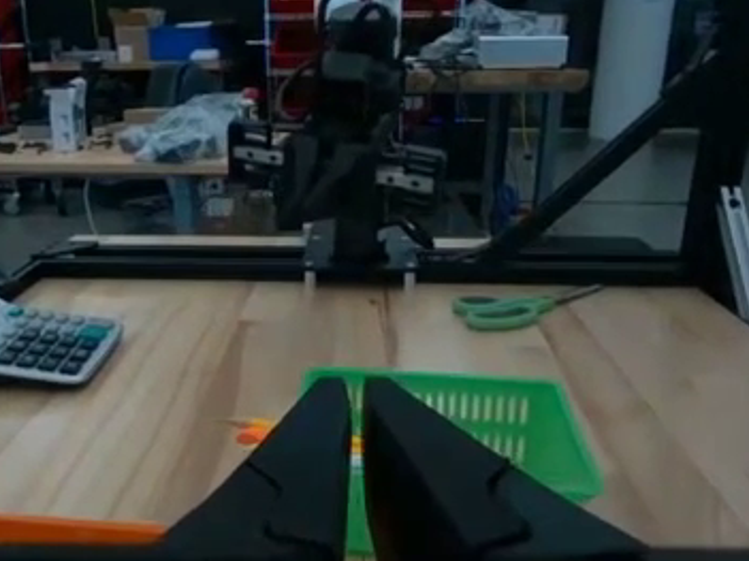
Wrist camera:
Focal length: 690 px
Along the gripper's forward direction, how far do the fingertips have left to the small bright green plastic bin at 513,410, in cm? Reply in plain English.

The gripper's remaining advance to be level with the small bright green plastic bin at 513,410 is 27.1cm.

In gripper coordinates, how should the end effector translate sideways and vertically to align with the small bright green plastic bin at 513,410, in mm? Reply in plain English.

The alignment correction needed for the small bright green plastic bin at 513,410 in the end effector's frame is 117mm right and 151mm down.

